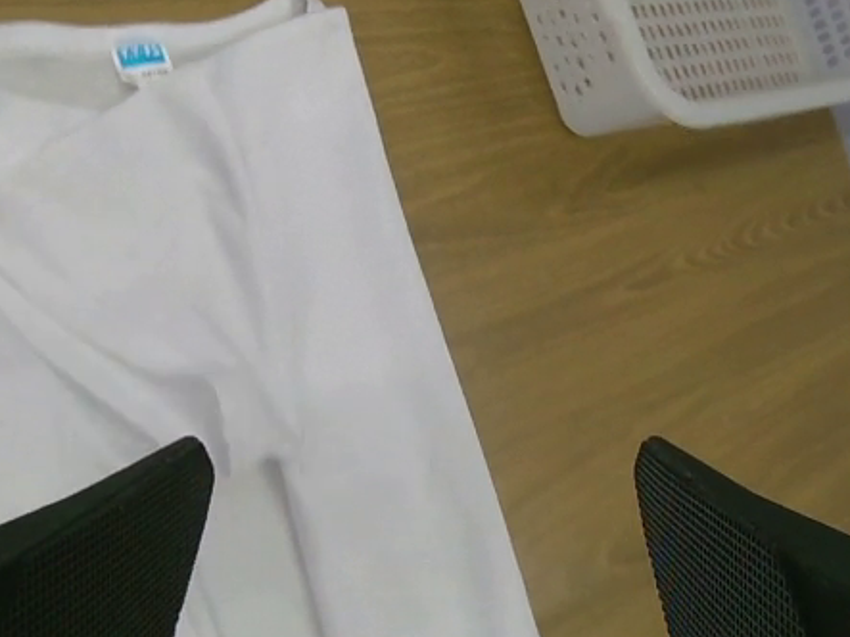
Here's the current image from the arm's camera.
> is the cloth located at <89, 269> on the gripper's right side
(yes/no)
no
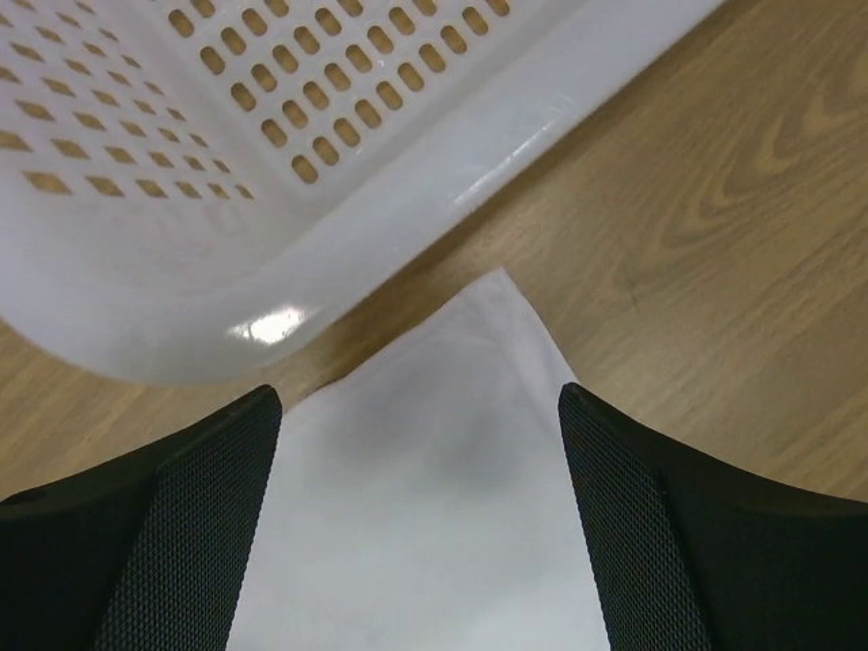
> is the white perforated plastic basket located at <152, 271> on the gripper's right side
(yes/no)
no
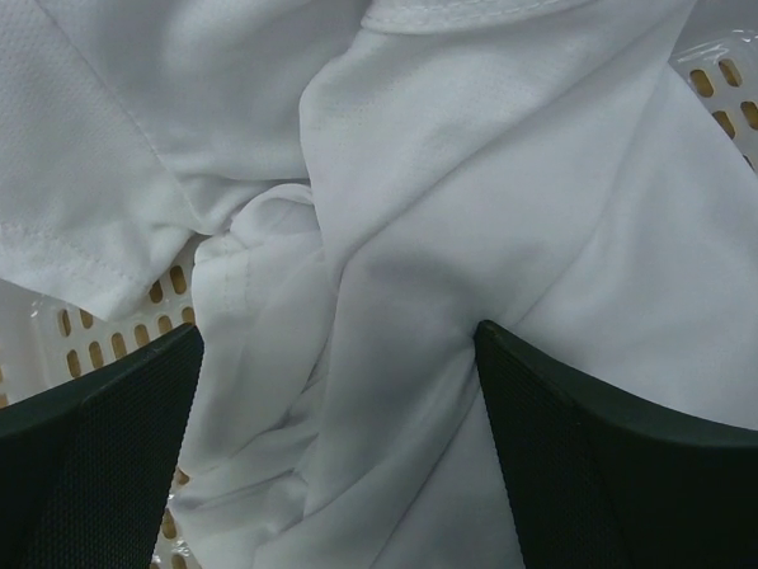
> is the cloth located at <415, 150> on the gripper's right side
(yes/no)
yes
